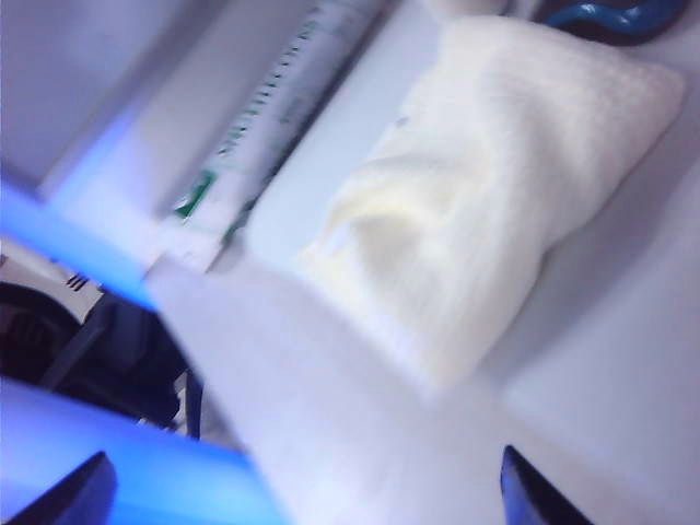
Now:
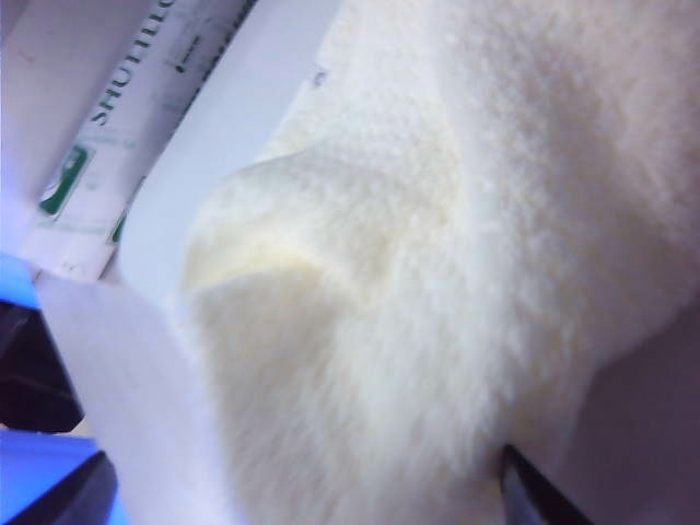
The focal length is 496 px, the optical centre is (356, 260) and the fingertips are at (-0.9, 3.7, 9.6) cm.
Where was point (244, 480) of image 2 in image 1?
[379, 297]
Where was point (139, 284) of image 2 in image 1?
[265, 254]
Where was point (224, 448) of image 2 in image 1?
[368, 285]
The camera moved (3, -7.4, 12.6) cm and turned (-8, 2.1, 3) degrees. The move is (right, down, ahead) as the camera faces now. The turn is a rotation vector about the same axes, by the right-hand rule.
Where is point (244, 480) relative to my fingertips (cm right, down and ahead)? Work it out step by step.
Match in image 1: (379, 297)
Lens distortion: small
Corrected for the turn = (379, 297) rotated by (8, -2.1, -3) degrees = (361, 227)
Parallax in y = 227 − 480 = -253 px
Pixels from centre = 227 − 260 = -33 px
Depth = (focal length × move down − pixels from centre × move ahead) / parallax = (496 × (-7.4) − (-33) × 12.6) / (-253) = (-3670.4 − (-415.8)) / (-253) = -3254.6 / (-253) = 12.9 cm
Right of the camera = (x − centre x) × depth / focal length = (244 − 356) × 12.9 / 496 = -2.9 cm
Down from the camera = (y − centre y) × depth / focal length = (480 − 260) × 12.9 / 496 = 5.7 cm
From the fingertips = (right, down, depth) − fingertips = (-2.9, 5.7, 12.9) − (-0.9, 3.7, 9.6) = (-2.0, 2.0, 3.3) cm
Would the fingertips close on that exact spot? no
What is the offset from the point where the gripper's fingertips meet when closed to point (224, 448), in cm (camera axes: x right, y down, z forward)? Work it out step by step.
Match in image 1: (368, 285)
Lens distortion: small
Corrected for the turn = (368, 285) rotated by (8, -2.1, -3) degrees = (349, 215)
Parallax in y = 215 − 448 = -233 px
Pixels from centre = 215 − 260 = -45 px
Depth = (focal length × move down − pixels from centre × move ahead) / parallax = (496 × (-7.4) − (-45) × 12.6) / (-233) = (-3670.4 − (-567)) / (-233) = -3103.4 / (-233) = 13.3 cm
Right of the camera = (x − centre x) × depth / focal length = (224 − 356) × 13.3 / 496 = -3.5 cm
Down from the camera = (y − centre y) × depth / focal length = (448 − 260) × 13.3 / 496 = 5.0 cm
From the fingertips = (right, down, depth) − fingertips = (-3.5, 5.0, 13.3) − (-0.9, 3.7, 9.6) = (-2.6, 1.3, 3.7) cm
Would the fingertips close on that exact spot? no
